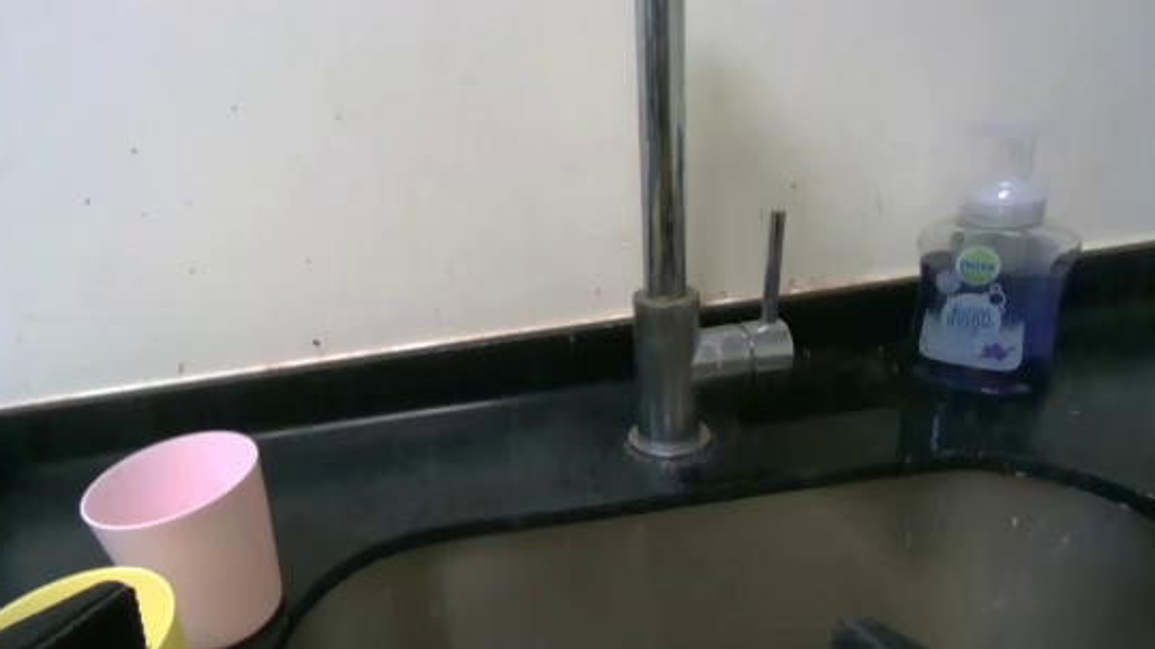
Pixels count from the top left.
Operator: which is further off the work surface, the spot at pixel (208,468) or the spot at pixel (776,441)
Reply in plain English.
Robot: The spot at pixel (208,468) is higher.
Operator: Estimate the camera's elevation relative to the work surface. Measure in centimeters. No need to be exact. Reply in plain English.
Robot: It's 24 cm up.
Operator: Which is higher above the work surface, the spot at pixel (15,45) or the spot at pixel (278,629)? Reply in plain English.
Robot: The spot at pixel (15,45) is higher.
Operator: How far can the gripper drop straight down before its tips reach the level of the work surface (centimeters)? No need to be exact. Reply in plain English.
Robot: The drop is 17 cm.
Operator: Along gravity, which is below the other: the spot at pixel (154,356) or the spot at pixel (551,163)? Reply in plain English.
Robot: The spot at pixel (154,356) is lower.
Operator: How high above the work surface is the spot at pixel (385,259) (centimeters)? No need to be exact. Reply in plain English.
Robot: It's 11 cm up.
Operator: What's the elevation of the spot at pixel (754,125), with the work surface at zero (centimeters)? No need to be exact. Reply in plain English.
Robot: Its height is 16 cm.
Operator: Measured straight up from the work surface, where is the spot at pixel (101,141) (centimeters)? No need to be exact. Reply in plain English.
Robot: Its height is 21 cm.
